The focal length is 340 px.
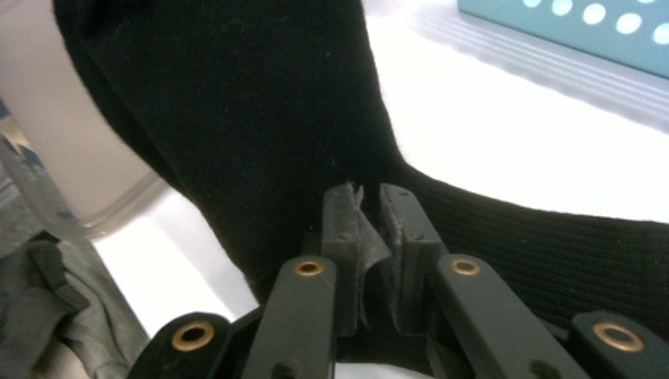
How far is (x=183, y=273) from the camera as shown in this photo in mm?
161

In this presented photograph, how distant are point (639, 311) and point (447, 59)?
0.146m

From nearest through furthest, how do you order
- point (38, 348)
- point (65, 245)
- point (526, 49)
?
point (526, 49) → point (38, 348) → point (65, 245)

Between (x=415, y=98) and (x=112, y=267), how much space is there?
0.178 m

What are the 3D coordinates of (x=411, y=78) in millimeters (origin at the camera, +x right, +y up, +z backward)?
(44, 63, -194)

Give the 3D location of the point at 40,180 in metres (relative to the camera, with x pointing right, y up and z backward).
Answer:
(-0.176, 0.005, -0.204)

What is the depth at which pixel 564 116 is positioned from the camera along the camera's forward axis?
165 millimetres

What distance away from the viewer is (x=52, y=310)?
281 mm

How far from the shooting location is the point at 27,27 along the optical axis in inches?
11.59

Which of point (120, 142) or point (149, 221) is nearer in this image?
point (149, 221)

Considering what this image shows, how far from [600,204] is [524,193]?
0.095 ft

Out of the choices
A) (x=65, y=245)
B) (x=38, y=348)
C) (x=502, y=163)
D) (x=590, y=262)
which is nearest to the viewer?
(x=590, y=262)

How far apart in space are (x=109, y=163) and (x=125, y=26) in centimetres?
13.9

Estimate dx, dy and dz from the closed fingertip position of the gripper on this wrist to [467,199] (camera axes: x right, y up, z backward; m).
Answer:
(0.050, 0.002, -0.038)

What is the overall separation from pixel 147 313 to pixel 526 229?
169mm

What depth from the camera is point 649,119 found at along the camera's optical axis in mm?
157

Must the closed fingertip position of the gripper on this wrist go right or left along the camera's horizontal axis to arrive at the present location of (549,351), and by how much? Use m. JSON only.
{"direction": "right", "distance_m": 0.020}

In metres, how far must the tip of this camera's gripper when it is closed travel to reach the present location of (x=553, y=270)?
0.081

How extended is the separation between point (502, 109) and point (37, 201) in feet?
0.847

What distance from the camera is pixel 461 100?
0.181 m

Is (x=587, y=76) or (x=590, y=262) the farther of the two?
(x=587, y=76)

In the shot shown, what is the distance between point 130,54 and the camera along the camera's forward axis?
0.094 m

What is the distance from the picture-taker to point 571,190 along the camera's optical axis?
5.82 inches

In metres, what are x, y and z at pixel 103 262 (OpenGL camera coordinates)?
(-0.116, -0.037, -0.172)

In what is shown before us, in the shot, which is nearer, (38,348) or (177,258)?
(177,258)

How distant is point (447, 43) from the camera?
0.202 m

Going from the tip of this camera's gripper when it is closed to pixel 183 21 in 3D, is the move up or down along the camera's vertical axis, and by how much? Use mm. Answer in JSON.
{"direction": "up", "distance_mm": 53}
